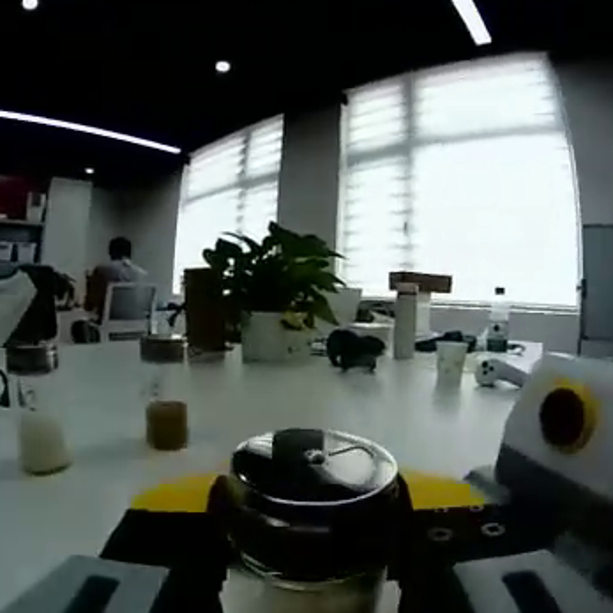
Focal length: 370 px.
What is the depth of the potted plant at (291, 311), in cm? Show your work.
Real size ≈ 31.8 cm
Edges: (264, 239), (307, 353)
Size in pixels = √((307 − 264)² + (353 − 239)²) = 122 px
Distance from the camera = focal length × real size / size in pixels = 370 × 31.8 / 122 = 96.4 cm
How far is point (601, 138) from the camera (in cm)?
148.4
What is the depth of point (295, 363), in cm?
94.4
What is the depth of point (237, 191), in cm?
354.1
